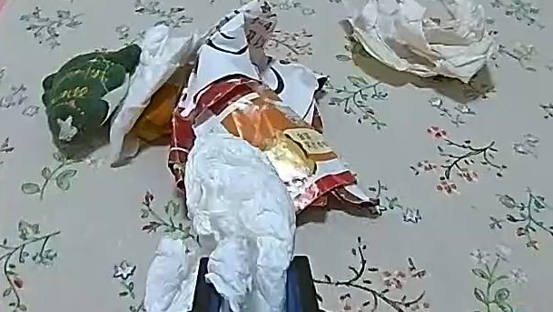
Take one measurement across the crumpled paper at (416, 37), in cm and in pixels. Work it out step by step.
Physical size: about 4.7 cm
Opposite edges: (410, 74), (422, 3)
Size in the image = sqrt((422 - 410)^2 + (74 - 3)^2) = 72 px
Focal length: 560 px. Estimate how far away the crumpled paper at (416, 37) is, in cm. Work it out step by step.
Distance = focal length * physical size / size in the image = 560 * 4.7 / 72 = 36.6 cm
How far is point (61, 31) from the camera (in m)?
0.372
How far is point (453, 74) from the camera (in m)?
0.327
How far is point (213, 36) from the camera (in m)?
0.303
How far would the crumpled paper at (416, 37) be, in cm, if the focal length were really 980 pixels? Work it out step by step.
Distance = focal length * physical size / size in the image = 980 * 4.7 / 72 = 64.0 cm
